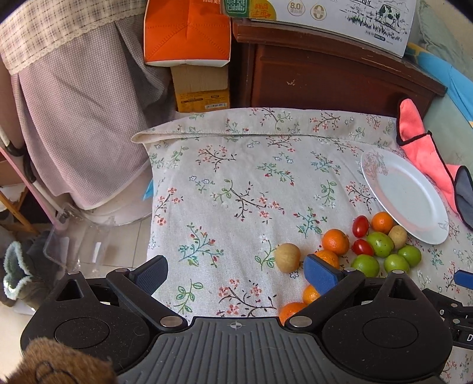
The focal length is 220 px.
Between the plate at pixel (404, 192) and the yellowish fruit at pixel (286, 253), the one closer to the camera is the yellowish fruit.
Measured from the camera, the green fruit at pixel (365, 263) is 0.19 m away.
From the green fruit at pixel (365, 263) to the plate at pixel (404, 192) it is 0.19 m.
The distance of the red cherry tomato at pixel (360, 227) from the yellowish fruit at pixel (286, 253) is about 0.11 m.
